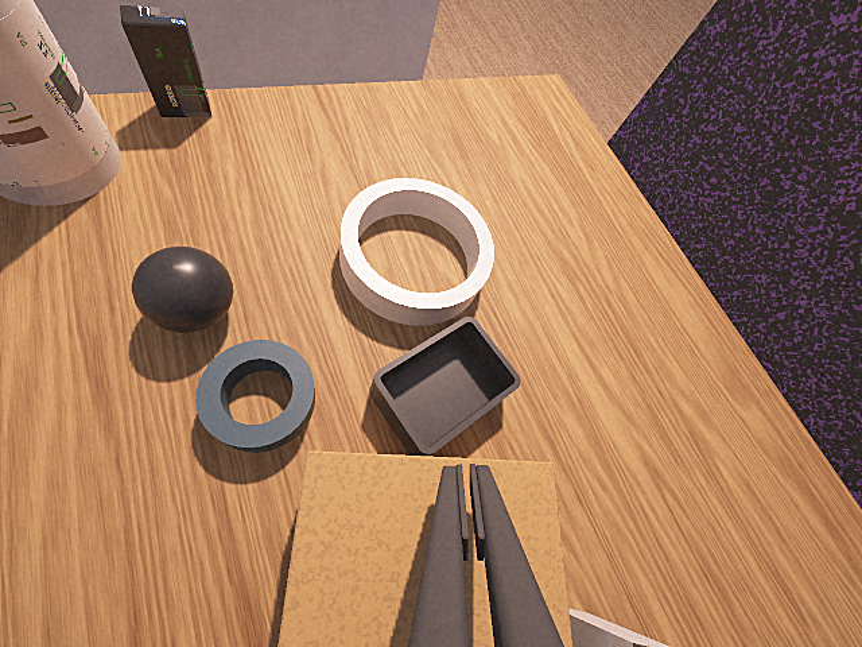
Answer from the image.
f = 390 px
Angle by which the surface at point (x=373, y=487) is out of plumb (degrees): 90
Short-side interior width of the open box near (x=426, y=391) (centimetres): 4.2
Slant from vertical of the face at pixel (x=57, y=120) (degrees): 0
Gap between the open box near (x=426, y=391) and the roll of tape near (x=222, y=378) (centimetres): 2.9
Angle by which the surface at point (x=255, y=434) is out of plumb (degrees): 90
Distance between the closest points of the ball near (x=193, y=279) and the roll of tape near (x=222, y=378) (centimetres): 1.6
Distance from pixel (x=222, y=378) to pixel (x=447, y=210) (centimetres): 16.9
